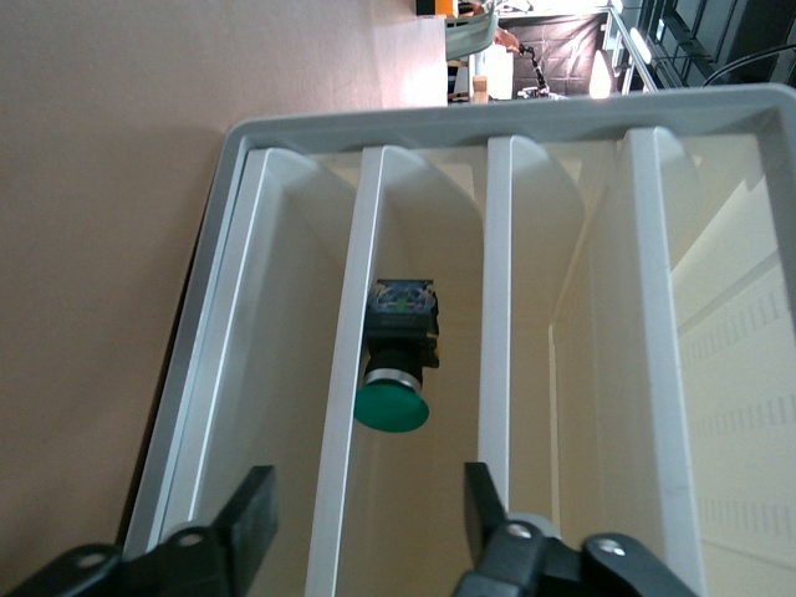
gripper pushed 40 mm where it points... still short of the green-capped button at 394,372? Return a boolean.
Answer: True
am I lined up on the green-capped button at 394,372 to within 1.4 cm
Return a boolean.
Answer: False
